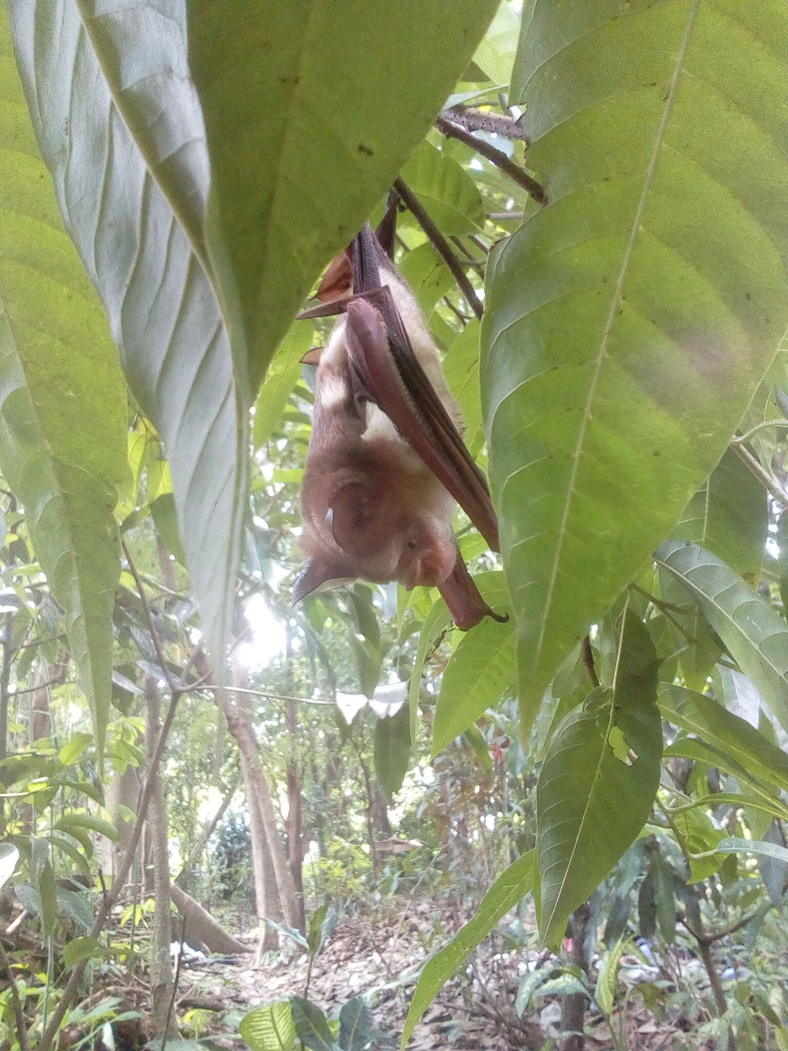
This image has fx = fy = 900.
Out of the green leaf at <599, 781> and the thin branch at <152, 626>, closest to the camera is the green leaf.
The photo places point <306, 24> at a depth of 23 cm.
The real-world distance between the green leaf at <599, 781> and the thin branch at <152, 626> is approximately 66 cm.
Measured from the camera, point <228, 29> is 22 cm away.
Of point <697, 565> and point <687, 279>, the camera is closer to point <687, 279>.
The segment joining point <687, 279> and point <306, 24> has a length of 14 cm.
